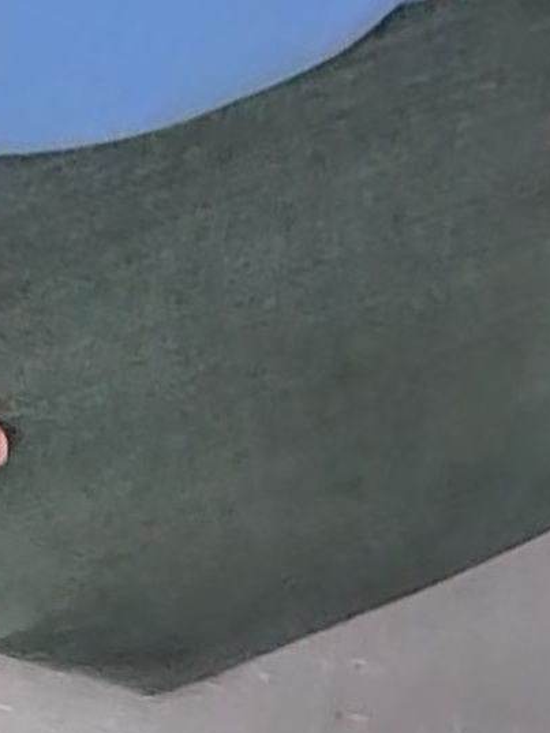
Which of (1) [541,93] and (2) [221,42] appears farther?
(1) [541,93]

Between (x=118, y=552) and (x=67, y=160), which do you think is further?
(x=118, y=552)

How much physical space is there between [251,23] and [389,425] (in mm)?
216

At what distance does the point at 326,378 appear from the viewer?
1.541 ft

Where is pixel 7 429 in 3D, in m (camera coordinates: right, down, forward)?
(-0.110, 0.026, 0.434)

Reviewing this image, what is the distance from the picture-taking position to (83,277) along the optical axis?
40.8cm

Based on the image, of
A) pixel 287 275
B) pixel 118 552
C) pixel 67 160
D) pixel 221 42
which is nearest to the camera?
pixel 221 42

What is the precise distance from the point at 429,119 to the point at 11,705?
325 millimetres

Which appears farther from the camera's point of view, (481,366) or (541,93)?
(481,366)

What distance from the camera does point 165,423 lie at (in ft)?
1.484

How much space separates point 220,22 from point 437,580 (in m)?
0.305

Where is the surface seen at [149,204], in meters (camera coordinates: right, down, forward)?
(-0.047, -0.059, 0.403)

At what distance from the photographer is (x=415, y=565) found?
0.528 m

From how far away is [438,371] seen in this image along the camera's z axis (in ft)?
1.601

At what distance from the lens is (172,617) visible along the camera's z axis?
50.6 centimetres

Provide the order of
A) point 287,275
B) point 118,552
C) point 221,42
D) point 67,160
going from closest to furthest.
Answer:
1. point 221,42
2. point 67,160
3. point 287,275
4. point 118,552

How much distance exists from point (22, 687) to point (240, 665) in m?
0.108

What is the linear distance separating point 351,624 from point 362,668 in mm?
22

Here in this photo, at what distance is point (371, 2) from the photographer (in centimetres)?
33.8

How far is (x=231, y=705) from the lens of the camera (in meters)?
0.504

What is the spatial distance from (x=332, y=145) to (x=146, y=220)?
0.075m

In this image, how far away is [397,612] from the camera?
0.520 meters

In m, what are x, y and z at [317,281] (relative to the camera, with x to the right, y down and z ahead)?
(0.016, -0.033, 0.443)
